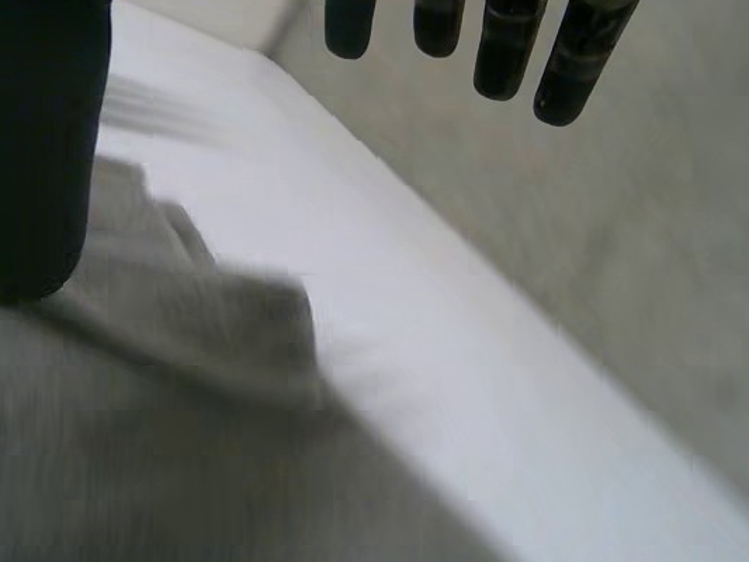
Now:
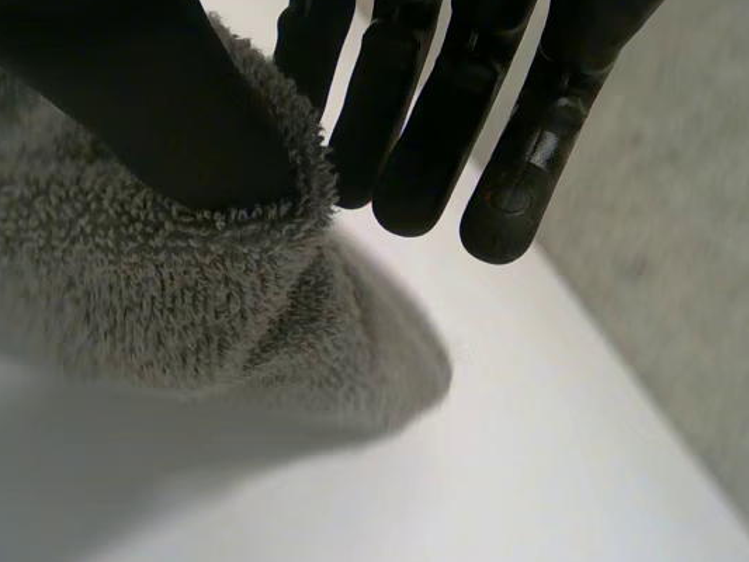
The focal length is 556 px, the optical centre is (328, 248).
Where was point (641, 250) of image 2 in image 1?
[723, 369]
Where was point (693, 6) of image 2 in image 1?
[715, 114]
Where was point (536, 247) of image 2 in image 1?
[603, 376]
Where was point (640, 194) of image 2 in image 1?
[706, 309]
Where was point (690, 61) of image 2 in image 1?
[727, 167]
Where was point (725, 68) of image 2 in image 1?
out of view
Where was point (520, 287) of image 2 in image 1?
[601, 436]
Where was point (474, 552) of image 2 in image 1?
out of view
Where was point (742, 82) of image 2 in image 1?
out of view
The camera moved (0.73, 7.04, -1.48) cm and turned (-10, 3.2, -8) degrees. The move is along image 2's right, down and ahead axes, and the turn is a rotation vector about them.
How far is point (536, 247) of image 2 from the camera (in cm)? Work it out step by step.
In image 1: (603, 376)
Lens distortion: small
Without the rotation = (603, 376) rotated by (10, -3.2, 8) degrees = (545, 308)
Shift in y = 308 − 247 = 61 px
Pixels from centre = 308 − 248 = 60 px
Depth = (focal length × move down − pixels from centre × move ahead) ÷ shift = (556 × 7.04 − 60 × (-1.48)) ÷ 61 = (3914.24 − (-88.8)) ÷ 61 = 4003.04 ÷ 61 = 65.6 cm
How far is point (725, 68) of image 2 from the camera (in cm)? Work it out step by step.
In image 1: out of view, so can't triangulate
Estimated depth ≈ 53.6 cm
